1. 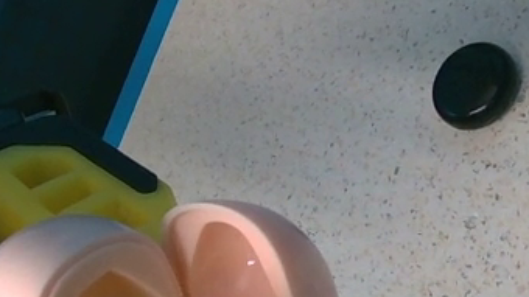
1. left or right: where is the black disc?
right
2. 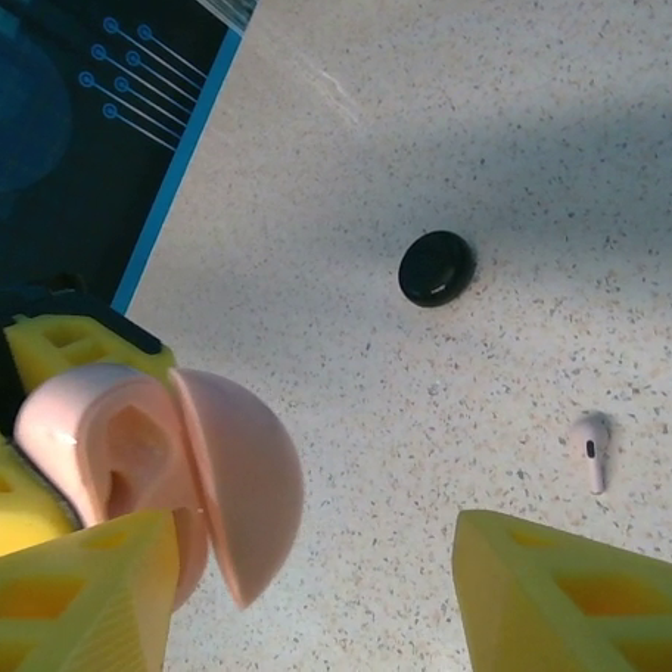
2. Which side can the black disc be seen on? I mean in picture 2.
right
